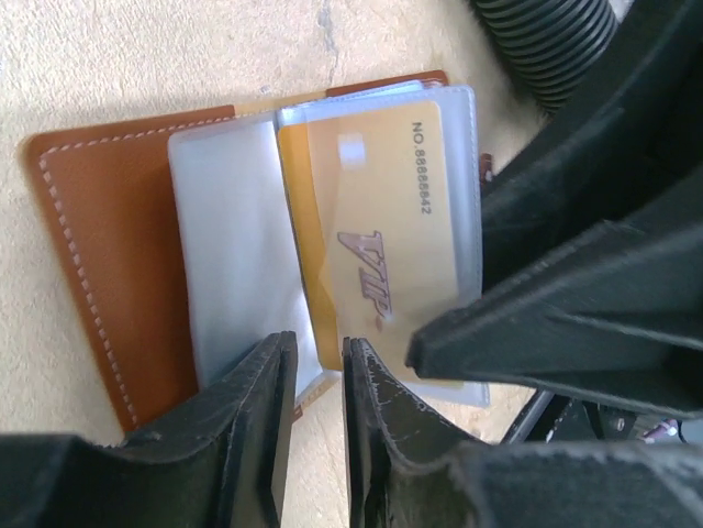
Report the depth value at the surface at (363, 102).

Its depth is about 12.7 centimeters.

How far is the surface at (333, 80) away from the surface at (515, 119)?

Best guess: 12.1 centimeters.

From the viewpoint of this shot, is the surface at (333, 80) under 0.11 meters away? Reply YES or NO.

NO

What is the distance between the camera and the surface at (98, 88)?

Roughly 12.2 centimeters from the viewpoint.

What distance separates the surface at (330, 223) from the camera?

It's about 14.5 centimeters away.

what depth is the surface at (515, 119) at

24.8 centimeters, roughly.

